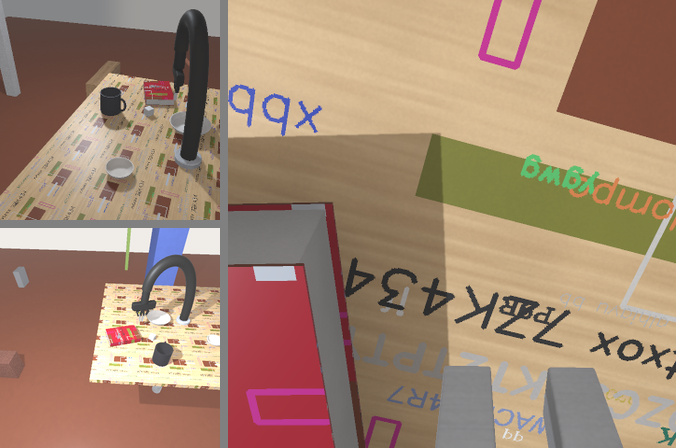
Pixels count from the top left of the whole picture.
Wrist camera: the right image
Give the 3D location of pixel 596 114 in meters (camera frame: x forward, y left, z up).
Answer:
(0.130, -0.032, 0.025)

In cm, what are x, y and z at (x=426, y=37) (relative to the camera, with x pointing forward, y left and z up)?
(12.2, 0.5, 4.0)

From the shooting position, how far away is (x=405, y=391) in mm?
168

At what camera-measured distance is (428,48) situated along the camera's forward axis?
124 mm

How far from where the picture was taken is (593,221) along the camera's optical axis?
142mm

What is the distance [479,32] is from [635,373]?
103 millimetres

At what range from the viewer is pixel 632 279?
0.15 m

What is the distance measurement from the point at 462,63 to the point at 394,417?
4.19 inches

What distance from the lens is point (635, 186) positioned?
5.41 inches

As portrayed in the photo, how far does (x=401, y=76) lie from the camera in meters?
0.13

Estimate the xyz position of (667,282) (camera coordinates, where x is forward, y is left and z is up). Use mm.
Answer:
(150, -56, -15)

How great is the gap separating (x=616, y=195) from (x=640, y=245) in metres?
0.02

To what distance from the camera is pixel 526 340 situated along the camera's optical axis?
0.522ft

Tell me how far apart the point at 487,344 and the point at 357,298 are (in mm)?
38

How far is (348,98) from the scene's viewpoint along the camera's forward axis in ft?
0.42

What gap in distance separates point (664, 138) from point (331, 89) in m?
0.08

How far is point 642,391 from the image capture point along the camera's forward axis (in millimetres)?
167
